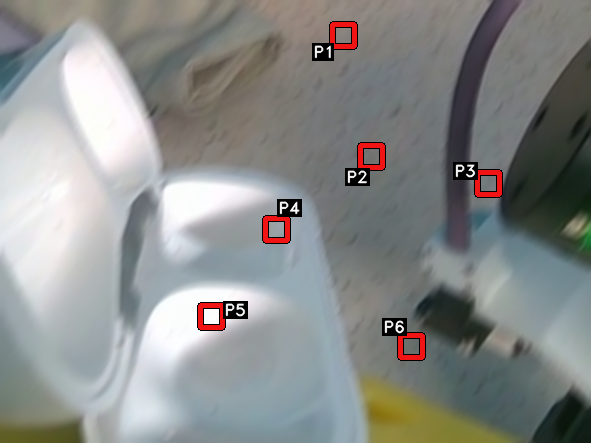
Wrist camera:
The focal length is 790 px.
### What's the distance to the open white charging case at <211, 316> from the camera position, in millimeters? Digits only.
74

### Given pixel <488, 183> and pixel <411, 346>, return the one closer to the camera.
pixel <411, 346>

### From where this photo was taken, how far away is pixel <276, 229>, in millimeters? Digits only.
92

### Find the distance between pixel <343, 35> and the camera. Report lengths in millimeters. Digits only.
479

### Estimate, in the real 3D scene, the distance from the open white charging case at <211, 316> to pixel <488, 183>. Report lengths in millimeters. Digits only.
388

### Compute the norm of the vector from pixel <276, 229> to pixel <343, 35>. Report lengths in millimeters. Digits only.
404

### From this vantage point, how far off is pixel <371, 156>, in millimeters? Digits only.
436

